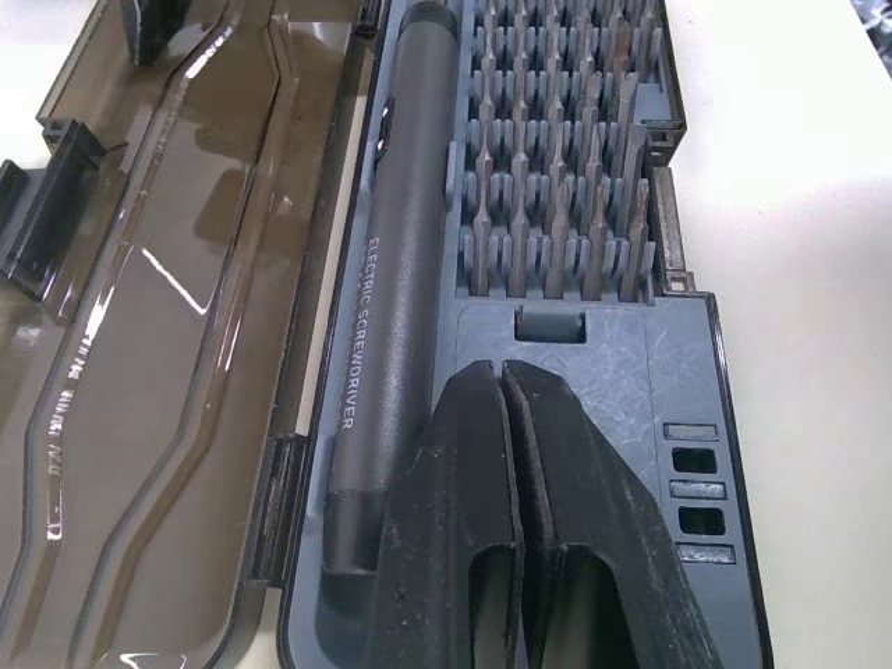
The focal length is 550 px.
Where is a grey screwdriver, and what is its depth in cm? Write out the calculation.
Position in the image: (385, 397)
Edge pixels: (359, 284), (437, 295)
Size in the image = sqrt((437 - 359)^2 + (295 - 284)^2) = 79 px
Actual size ≈ 1.5 cm
Distance from the camera = focal length * actual size / size in the image = 550 * 1.5 / 79 = 10.4 cm
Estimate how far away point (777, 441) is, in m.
0.119
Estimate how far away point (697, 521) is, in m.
0.098
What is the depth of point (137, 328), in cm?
13.3
